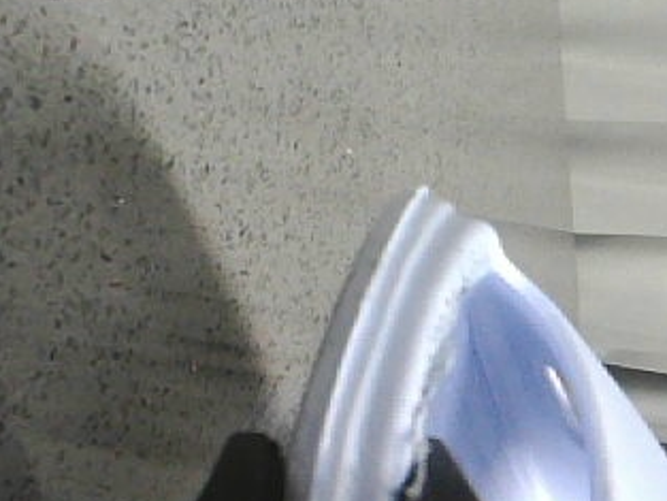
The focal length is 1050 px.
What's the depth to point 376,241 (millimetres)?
116 mm from the camera.

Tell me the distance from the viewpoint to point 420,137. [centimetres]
Close to 41.1 cm.

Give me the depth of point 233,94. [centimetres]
About 25.8 cm from the camera.

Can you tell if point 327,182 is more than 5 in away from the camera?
yep

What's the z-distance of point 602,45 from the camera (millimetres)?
About 682 mm.

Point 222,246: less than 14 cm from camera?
nope

